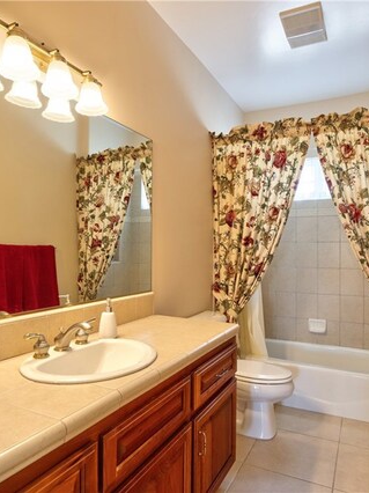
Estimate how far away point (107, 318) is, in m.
1.38
